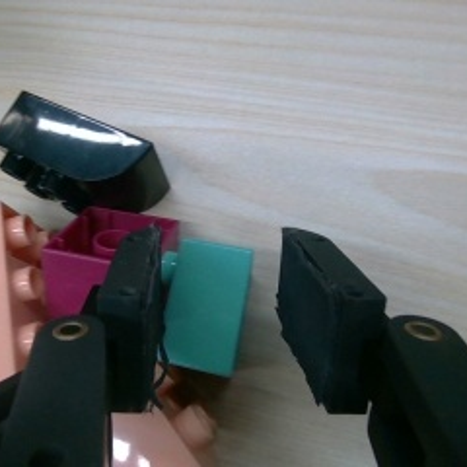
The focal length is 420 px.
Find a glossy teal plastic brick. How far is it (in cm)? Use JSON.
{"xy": [207, 304], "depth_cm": 8.9}
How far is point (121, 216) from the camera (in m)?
0.117
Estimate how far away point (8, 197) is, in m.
0.158
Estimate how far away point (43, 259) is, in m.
0.115
